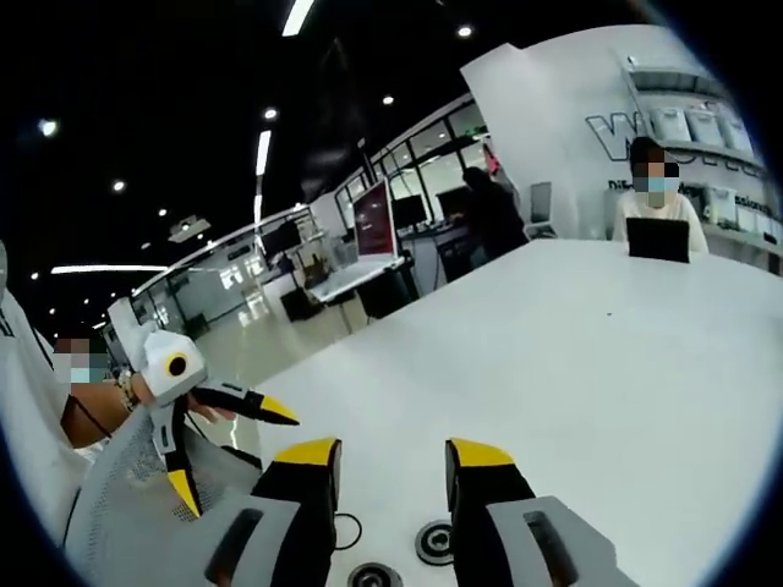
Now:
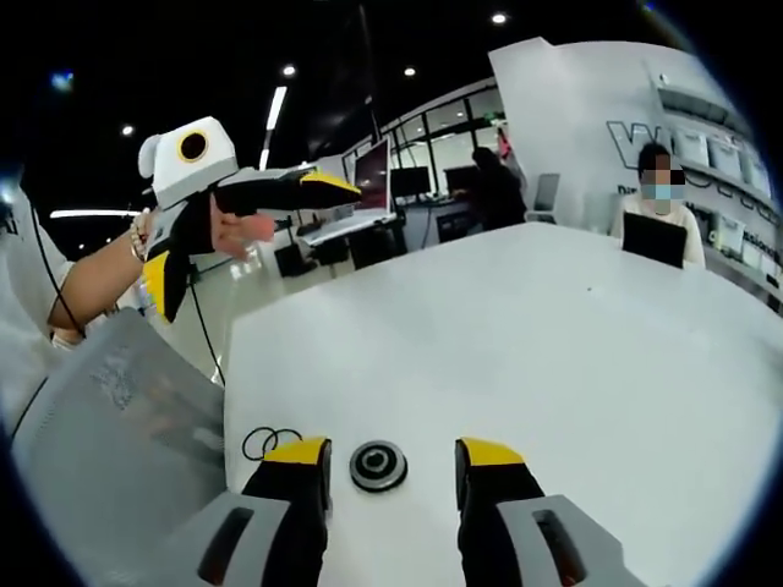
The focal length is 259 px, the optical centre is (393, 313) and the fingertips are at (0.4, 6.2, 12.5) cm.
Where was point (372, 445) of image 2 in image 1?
[433, 526]
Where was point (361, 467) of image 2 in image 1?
[426, 546]
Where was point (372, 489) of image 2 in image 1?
[437, 564]
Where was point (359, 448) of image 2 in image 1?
[420, 529]
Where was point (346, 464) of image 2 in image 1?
[411, 543]
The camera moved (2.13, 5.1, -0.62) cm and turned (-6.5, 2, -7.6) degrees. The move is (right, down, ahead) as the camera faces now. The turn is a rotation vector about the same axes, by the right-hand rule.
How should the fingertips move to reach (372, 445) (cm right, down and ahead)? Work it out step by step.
Same point in image 1: (433, 526)
Lens distortion: too large to triangulate
Estimated depth ≈ 18.2 cm
Right of the camera ≈ -1.6 cm
Down from the camera ≈ 10.2 cm
Offset = (right, down, depth) - fingertips = (-1.6, 10.2, 18.2) - (0.4, 6.2, 12.5) = (-2.0, 4.0, 5.7) cm
Between the fingers? no
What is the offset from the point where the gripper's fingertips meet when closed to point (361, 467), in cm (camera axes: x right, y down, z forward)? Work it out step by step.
Same point in image 1: (426, 546)
Lens distortion: too large to triangulate
Estimated depth ≈ 16.5 cm
Right of the camera ≈ -2.3 cm
Down from the camera ≈ 11.3 cm
Offset = (right, down, depth) - fingertips = (-2.3, 11.3, 16.5) - (0.4, 6.2, 12.5) = (-2.7, 5.1, 4.0) cm
Between the fingers? no
